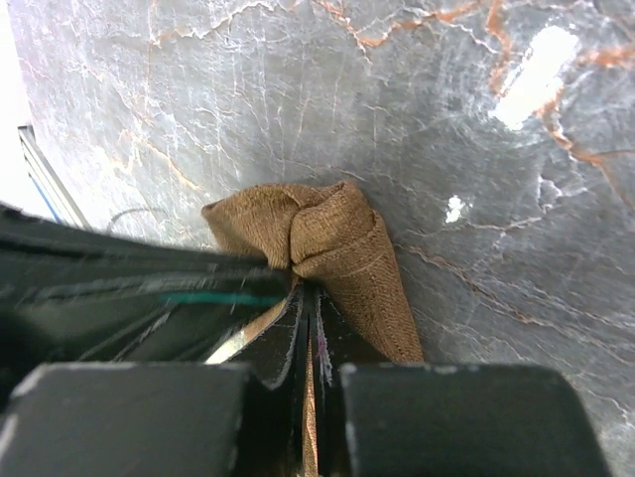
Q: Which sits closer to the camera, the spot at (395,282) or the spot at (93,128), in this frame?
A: That would be the spot at (395,282).
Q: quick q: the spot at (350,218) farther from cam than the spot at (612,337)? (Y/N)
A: Y
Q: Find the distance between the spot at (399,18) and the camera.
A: 0.102 metres, roughly.
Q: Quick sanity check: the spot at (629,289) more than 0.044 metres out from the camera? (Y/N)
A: Y
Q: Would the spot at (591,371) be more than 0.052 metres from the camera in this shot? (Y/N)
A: Y
